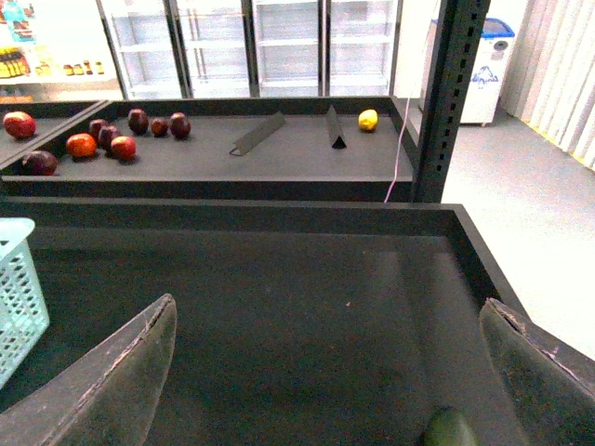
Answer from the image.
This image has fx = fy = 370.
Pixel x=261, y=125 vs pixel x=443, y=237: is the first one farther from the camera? yes
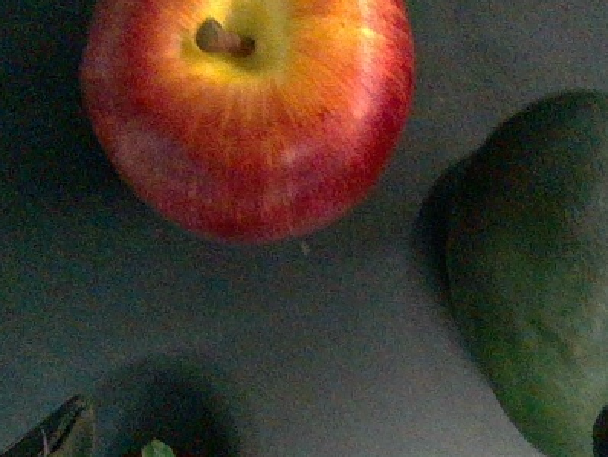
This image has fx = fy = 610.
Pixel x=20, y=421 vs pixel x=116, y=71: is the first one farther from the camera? yes
